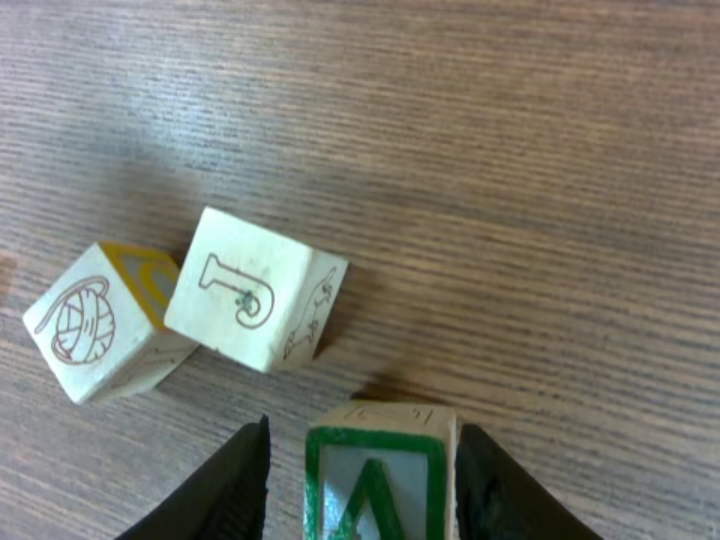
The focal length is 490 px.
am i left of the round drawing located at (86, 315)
No.
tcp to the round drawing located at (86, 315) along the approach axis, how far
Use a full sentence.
The axial distance from the jaws to the round drawing located at (86, 315) is 3.1 centimetres.
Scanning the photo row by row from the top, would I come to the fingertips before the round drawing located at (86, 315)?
No.
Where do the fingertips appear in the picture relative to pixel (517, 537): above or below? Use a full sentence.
In the picture, the fingertips are above pixel (517, 537).
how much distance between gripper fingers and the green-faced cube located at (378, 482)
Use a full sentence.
The green-faced cube located at (378, 482) lies roughly 0.9 centimetres from the fingertips.
